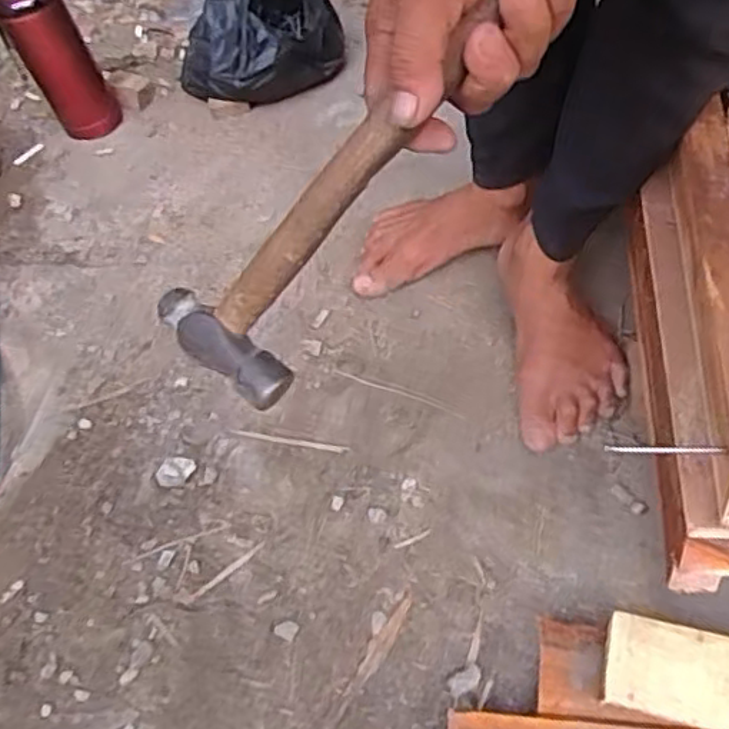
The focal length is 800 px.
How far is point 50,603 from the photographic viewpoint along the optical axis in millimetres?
703

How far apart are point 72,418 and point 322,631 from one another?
1.072ft

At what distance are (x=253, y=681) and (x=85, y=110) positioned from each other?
0.745 m

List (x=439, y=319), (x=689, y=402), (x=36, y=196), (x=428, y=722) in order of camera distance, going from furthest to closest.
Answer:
(x=36, y=196) → (x=439, y=319) → (x=428, y=722) → (x=689, y=402)

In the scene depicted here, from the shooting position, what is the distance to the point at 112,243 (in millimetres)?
954

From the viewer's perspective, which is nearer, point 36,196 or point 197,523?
point 197,523

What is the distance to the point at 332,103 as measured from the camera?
3.407 ft

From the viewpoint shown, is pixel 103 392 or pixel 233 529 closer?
pixel 233 529

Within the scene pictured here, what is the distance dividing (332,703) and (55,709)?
20.3 centimetres

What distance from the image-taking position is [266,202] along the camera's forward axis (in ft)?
3.123

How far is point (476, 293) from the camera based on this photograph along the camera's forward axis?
0.813m

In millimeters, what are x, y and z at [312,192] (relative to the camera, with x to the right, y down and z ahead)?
(-25, -86, 390)

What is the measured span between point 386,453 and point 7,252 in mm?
539

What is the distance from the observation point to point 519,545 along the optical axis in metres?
0.665

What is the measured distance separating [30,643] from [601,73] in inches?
24.51

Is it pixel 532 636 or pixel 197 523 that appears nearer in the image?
pixel 532 636

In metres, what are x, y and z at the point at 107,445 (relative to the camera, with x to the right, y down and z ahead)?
(-0.233, 0.069, 0.784)

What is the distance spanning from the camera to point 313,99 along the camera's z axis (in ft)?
3.433

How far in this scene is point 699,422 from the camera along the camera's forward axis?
1.656 feet

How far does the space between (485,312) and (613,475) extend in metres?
0.209

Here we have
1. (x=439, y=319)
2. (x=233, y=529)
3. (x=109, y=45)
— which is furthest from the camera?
(x=109, y=45)

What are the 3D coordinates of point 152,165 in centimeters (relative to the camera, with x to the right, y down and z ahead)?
(-26.9, -26.0, 102.7)

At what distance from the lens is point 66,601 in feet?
2.299
